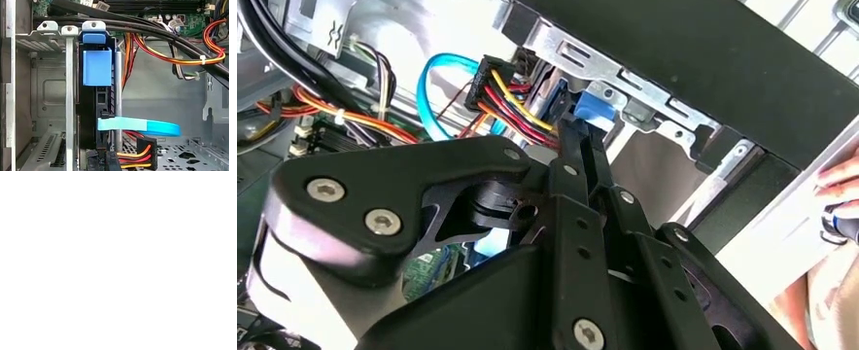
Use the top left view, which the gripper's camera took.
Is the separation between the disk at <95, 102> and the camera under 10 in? yep
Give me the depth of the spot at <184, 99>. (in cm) About 34.7 cm from the camera.
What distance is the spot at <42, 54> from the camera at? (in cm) Looks like 31.1 cm.
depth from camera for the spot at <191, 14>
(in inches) That's 12.7 in.
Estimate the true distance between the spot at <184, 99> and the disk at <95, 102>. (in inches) Just about 8.1 in.
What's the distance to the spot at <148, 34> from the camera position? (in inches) Looks like 10.1 in.
